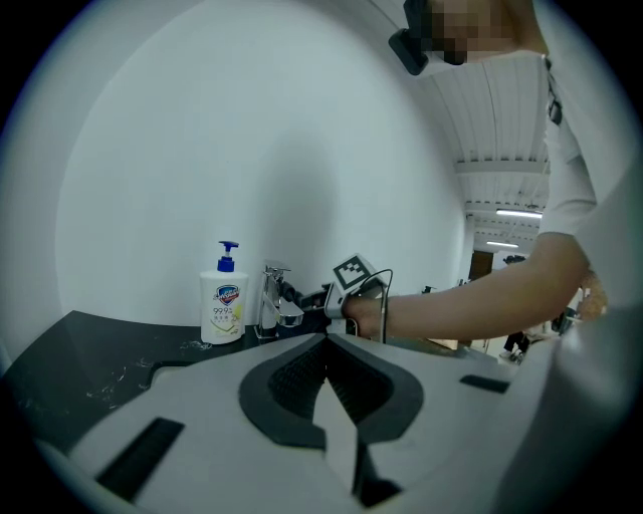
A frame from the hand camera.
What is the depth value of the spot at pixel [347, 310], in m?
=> 0.238
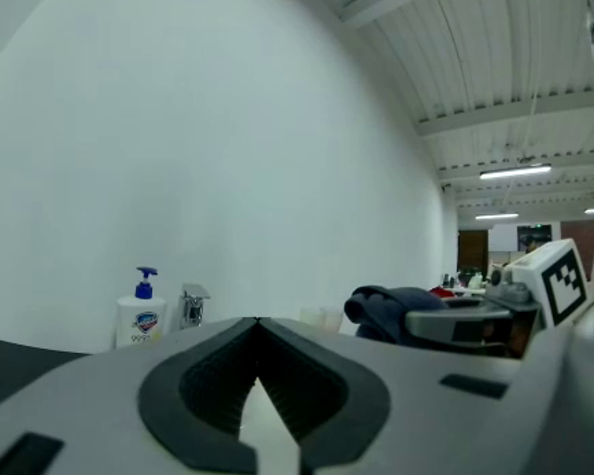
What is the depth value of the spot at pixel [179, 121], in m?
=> 0.384
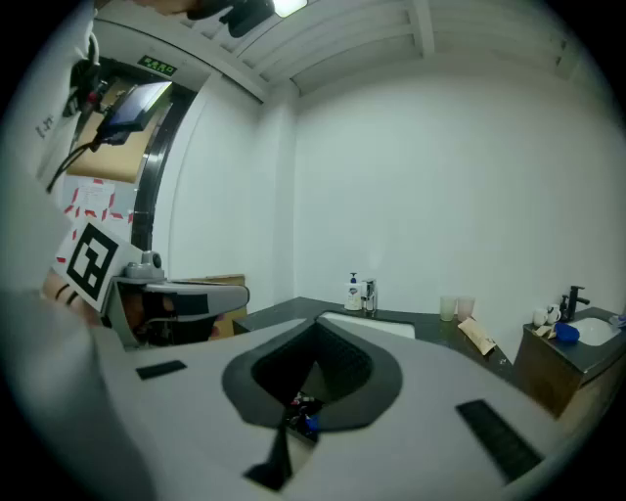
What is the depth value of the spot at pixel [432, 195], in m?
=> 0.621
